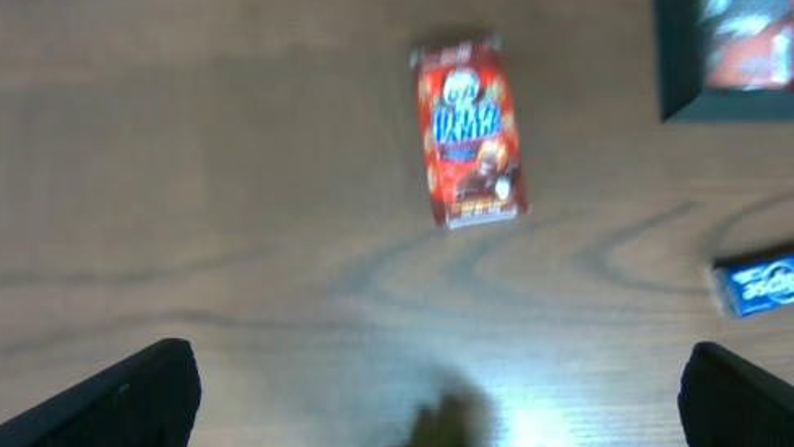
If both were moved onto an empty tray, which would take up less of its surface, the blue Eclipse gum pack or the red snack bag near (471, 147)?
[A] the blue Eclipse gum pack [B] the red snack bag
Answer:
A
If the length of the red snack bag near (471, 147) is found by multiplying the length of the blue Eclipse gum pack by some factor, would a factor smaller than 1 be wrong?
[A] no [B] yes
Answer:
B
Suppose the blue Eclipse gum pack gets nudged to the left in the picture; would it end up more centred?
[A] no [B] yes
Answer:
B
